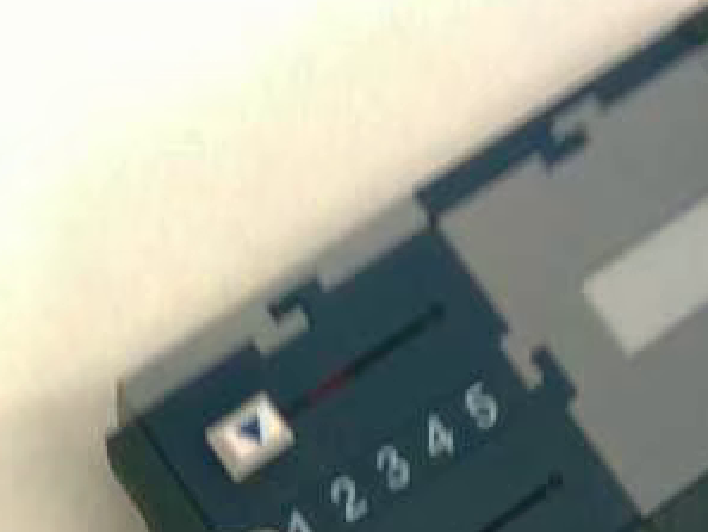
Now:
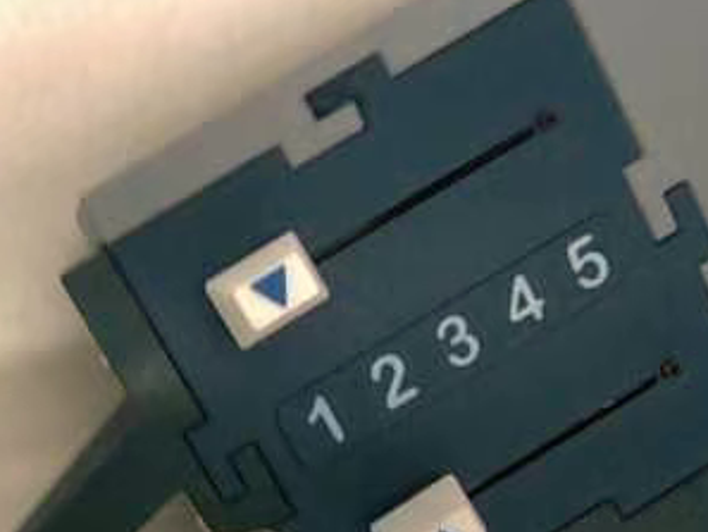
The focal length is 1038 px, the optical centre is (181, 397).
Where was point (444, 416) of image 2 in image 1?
[389, 523]
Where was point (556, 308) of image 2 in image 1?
[462, 441]
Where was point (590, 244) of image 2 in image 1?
[480, 394]
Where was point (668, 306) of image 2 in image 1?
[546, 435]
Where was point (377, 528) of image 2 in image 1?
out of view
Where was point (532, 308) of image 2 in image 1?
[444, 441]
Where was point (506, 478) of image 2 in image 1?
out of view
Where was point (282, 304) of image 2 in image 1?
[260, 442]
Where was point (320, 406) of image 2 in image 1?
[296, 519]
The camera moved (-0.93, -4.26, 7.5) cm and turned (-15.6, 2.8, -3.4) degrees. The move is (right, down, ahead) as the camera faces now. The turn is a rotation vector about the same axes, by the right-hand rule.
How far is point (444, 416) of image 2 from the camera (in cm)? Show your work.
In image 1: (389, 523)
Lens distortion: small
Without the rotation = (389, 523) rotated by (15.6, -2.8, 3.4) degrees = (338, 249)
Parallax in y = 249 - 416 = -167 px
Pixels from centre = 249 - 397 = -148 px
Depth = (focal length * move down - pixels from centre * move ahead) / parallax = (1038 * (-4.26) - (-148) * 7.5) / (-167) = (-4421.88 - (-1110)) / (-167) = -3311.88 / (-167) = 19.8 cm
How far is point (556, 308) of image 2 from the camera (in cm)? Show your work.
In image 1: (462, 441)
Lens distortion: small
Without the rotation = (462, 441) rotated by (15.6, -2.8, 3.4) degrees = (419, 171)
Parallax in x = 419 - 556 = -137 px
Pixels from centre = 419 - 181 = 238 px
Depth = (focal length * move right - pixels from centre * move ahead) / parallax = (1038 * (-0.93) - 238 * 7.5) / (-137) = (-965.34 - 1785) / (-137) = -2750.34 / (-137) = 20.1 cm
